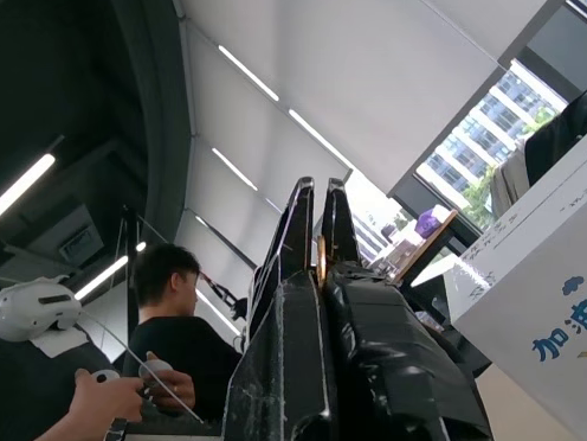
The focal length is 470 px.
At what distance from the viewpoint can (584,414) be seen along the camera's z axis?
0.232 meters

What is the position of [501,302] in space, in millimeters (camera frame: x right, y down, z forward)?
(108, 43, 244)

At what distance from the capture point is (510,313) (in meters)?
0.242

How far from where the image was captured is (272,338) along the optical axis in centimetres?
6.4

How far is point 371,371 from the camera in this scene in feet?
0.191

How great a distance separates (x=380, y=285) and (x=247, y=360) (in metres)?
0.026

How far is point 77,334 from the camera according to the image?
0.757 meters

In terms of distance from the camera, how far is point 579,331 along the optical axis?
9.04 inches

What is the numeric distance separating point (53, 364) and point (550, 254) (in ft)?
2.319

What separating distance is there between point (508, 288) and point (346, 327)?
20.4 centimetres

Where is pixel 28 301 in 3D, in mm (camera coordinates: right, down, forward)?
(-414, 127, 704)

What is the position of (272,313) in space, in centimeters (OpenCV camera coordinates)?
(-0.3, 1.4, 7.0)

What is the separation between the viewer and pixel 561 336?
233 mm

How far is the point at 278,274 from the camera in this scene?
0.304 ft

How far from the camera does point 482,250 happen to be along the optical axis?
315 mm
